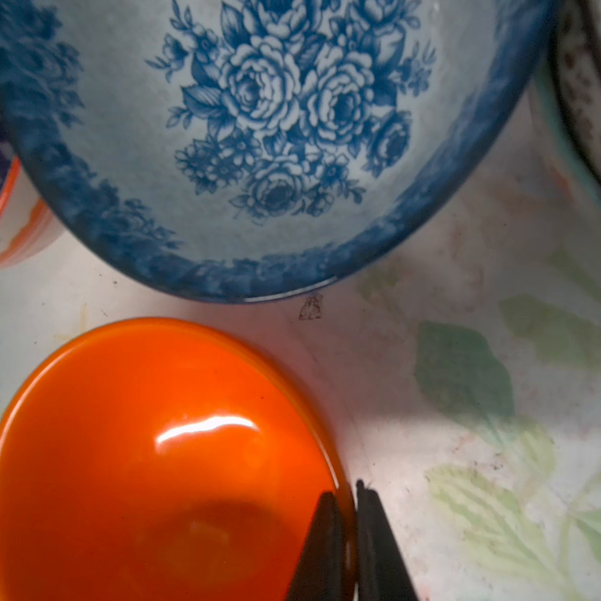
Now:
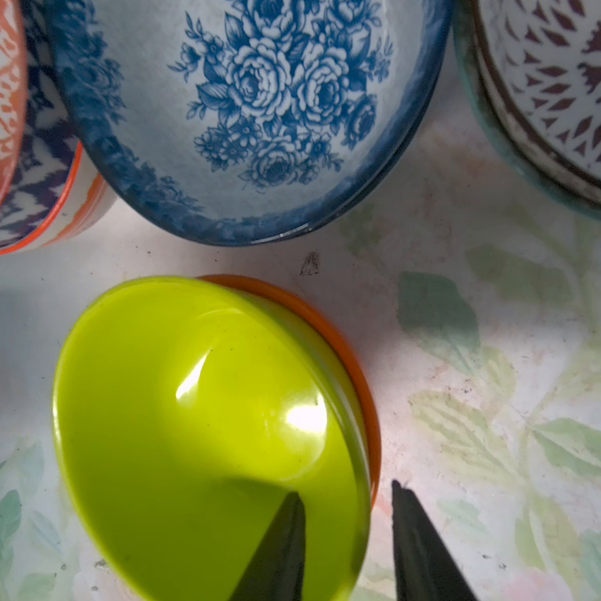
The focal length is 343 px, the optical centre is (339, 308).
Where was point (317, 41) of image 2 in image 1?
[335, 43]
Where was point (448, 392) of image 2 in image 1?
[474, 468]
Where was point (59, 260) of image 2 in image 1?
[6, 286]
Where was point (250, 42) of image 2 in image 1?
[251, 40]
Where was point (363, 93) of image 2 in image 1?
[392, 108]
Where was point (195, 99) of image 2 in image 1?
[179, 104]
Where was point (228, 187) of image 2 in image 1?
[216, 215]
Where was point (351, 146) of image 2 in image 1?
[375, 173]
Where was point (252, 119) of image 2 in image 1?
[249, 132]
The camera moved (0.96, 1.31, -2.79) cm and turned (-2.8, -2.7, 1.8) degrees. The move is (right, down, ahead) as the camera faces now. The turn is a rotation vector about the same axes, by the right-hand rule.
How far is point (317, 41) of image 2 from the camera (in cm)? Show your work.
In image 1: (335, 43)
Lens distortion: small, but non-square pixels can throw off triangulation
Depth ≈ 12.9 cm
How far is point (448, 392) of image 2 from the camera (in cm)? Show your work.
In image 1: (474, 468)
Lens distortion: small, but non-square pixels can throw off triangulation
Depth ≈ 16.4 cm
